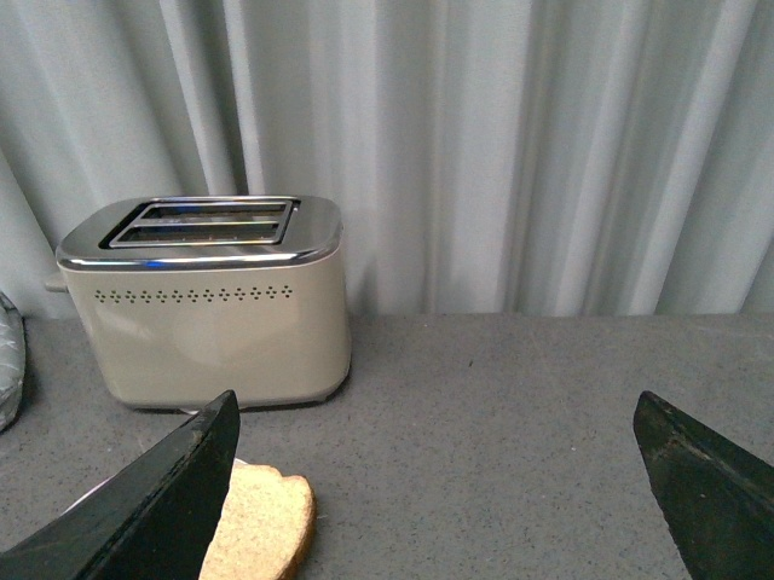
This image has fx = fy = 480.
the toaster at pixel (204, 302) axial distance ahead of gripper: 28.0 centimeters.
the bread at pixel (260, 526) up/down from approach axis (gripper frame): Down: 25.1 centimeters.
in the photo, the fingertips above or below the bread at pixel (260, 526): Above.
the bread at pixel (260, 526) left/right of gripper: Left.
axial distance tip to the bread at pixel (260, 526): 14.2 centimeters.
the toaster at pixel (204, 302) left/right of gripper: Left.
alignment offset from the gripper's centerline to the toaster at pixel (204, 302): Left: 16.7 centimeters, down: 14.3 centimeters.
